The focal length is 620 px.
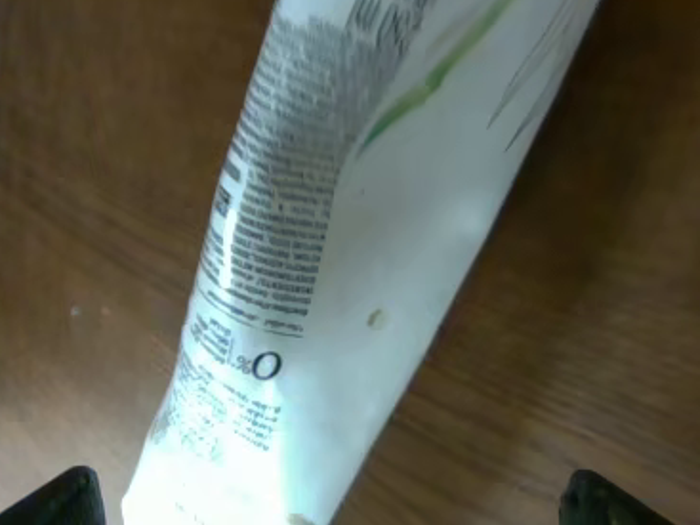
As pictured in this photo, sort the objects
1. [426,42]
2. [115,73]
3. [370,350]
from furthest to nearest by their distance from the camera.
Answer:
[115,73] → [370,350] → [426,42]

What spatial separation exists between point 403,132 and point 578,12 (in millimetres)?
33

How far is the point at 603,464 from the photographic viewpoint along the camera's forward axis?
0.385 ft

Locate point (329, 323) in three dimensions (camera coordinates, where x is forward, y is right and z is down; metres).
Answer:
(0.113, -0.004, 0.011)

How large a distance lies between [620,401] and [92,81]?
209 mm

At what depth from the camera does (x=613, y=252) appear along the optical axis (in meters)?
0.12

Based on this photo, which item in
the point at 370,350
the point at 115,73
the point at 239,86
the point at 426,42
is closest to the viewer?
the point at 426,42

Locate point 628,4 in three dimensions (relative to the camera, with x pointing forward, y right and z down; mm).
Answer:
(114, 50, -47)

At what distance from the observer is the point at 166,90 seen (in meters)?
0.20

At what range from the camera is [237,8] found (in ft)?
0.59

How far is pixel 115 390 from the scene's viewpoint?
225 mm

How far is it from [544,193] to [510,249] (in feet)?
0.04

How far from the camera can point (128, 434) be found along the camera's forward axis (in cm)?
21.9

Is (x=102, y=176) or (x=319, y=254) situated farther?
(x=102, y=176)

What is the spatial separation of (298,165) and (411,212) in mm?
22

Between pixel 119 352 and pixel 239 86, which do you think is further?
pixel 119 352

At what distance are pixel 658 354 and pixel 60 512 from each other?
10.0 centimetres

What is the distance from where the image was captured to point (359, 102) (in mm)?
95

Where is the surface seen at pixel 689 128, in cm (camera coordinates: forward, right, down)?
(10.8, 5.8, -2.3)

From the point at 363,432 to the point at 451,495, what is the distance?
0.03 meters

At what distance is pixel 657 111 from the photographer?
0.11 meters

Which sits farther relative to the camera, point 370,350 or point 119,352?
point 119,352

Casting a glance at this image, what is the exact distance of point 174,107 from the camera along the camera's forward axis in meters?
0.20
